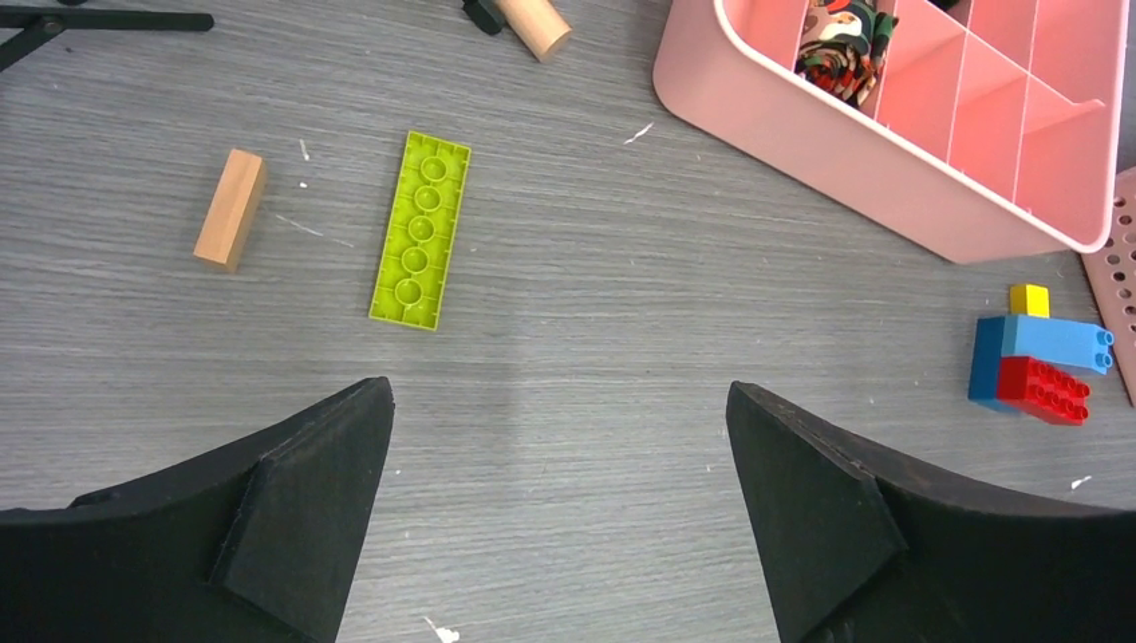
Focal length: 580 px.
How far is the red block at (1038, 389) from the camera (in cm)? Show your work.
True span: about 6.5 cm
Edges: (999, 371), (1088, 412)
Apparent span = sqrt((1088 - 999)^2 + (412 - 371)^2) = 98 px
Distance = focal length * true span / apparent span = 580 * 6.5 / 98 = 38.5 cm
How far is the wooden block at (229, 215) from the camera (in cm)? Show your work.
True span: about 5.1 cm
Edges: (213, 264), (251, 154)
Apparent span = sqrt((251 - 213)^2 + (264 - 154)^2) = 116 px
Distance = focal length * true span / apparent span = 580 * 5.1 / 116 = 25.5 cm
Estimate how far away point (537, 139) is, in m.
0.326
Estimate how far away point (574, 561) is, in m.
0.303
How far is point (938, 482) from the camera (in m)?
0.081
